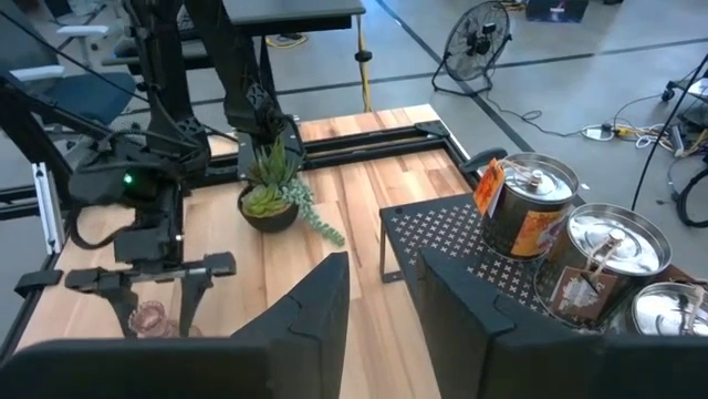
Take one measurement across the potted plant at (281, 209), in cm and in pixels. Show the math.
Physical size: about 10.8 cm
Endpoints: (254, 227), (310, 191)
Size in pixels = sqrt((310 - 254)^2 + (227 - 191)^2) = 67 px
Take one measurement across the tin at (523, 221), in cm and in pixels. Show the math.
Physical size: about 11.0 cm
Endpoints: (511, 258), (545, 156)
Size in pixels = sqrt((545 - 511)^2 + (258 - 156)^2) = 108 px
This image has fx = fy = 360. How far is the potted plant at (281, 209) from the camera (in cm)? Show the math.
Depth = focal length * physical size / size in pixels = 360 * 10.8 / 67 = 58.0 cm
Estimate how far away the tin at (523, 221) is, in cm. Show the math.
Depth = focal length * physical size / size in pixels = 360 * 11.0 / 108 = 36.7 cm
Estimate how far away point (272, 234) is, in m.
0.61
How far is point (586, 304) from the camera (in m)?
0.29
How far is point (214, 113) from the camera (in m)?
2.50
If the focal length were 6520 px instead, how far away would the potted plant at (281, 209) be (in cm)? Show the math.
Depth = focal length * physical size / size in pixels = 6520 * 10.8 / 67 = 1051.0 cm
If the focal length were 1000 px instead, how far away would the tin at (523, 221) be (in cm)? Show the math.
Depth = focal length * physical size / size in pixels = 1000 * 11.0 / 108 = 101.9 cm
